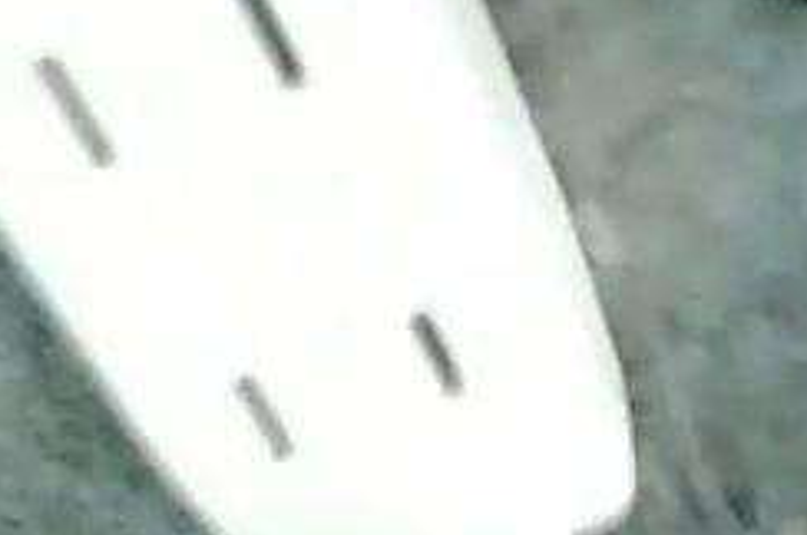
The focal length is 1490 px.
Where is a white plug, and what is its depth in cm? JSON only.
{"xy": [206, 71], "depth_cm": 8.7}
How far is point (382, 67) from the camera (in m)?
0.087
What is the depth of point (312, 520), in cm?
10.3
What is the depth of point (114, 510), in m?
0.121
